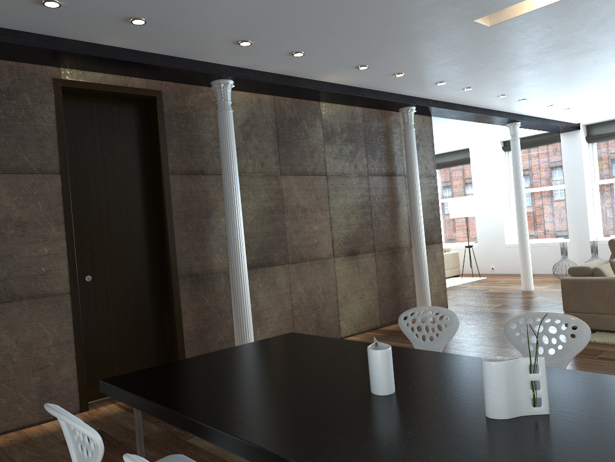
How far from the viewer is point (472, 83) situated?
6.63 m

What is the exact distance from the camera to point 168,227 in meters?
5.07

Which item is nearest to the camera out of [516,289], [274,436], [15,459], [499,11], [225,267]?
[274,436]

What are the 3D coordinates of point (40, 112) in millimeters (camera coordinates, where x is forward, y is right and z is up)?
(4378, -2194, 970)

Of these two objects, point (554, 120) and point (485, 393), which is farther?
point (554, 120)

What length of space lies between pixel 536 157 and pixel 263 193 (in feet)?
26.6

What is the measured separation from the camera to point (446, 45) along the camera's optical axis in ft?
16.7

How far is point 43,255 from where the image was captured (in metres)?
4.33

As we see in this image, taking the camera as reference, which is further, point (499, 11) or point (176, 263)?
point (176, 263)

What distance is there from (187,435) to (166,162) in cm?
254

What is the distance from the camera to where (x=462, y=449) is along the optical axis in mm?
1432

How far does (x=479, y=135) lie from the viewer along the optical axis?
10.9 meters

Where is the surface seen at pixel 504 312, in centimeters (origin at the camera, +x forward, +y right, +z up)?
(735, 271, -112)

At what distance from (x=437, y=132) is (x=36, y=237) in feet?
25.0

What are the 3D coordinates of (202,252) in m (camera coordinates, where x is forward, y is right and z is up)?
(5.30, -1.05, -0.21)

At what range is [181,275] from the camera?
513cm

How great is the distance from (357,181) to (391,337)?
2004 millimetres

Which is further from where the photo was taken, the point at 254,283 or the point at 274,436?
the point at 254,283

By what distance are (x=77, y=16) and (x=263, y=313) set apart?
332 cm

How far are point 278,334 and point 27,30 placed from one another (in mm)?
3686

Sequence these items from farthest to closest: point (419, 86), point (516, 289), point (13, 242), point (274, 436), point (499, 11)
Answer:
1. point (516, 289)
2. point (419, 86)
3. point (499, 11)
4. point (13, 242)
5. point (274, 436)

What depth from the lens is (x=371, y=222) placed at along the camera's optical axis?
6980 mm

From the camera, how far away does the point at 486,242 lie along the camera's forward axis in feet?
40.3
